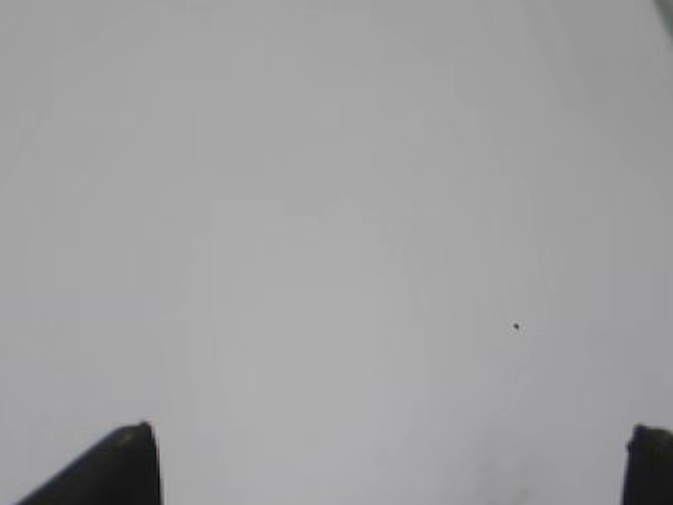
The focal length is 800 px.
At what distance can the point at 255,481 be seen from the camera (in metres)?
0.342

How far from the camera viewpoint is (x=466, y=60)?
1.382 feet

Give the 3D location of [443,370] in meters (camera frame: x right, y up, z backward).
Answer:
(0.048, -0.053, -0.356)

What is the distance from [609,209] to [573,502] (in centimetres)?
13.8

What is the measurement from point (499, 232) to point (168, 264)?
0.157 metres

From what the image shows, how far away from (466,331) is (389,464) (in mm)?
69

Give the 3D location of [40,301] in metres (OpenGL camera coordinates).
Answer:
(-0.137, -0.023, -0.383)

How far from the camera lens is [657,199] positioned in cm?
38.1

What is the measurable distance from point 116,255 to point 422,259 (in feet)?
0.476

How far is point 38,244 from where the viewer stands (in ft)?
1.295

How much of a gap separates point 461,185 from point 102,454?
0.305 m

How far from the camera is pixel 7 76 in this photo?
43.6 centimetres

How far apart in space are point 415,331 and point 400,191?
0.072m

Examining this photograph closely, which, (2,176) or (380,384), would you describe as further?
(2,176)

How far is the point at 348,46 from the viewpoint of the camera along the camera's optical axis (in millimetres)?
430

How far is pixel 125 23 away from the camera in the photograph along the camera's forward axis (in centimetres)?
44.5

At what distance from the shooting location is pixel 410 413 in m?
0.349

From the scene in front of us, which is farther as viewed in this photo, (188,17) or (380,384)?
(188,17)

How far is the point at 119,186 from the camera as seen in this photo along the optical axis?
0.405 metres

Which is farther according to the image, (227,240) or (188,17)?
(188,17)

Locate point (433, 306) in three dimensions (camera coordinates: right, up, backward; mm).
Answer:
(45, -25, -368)
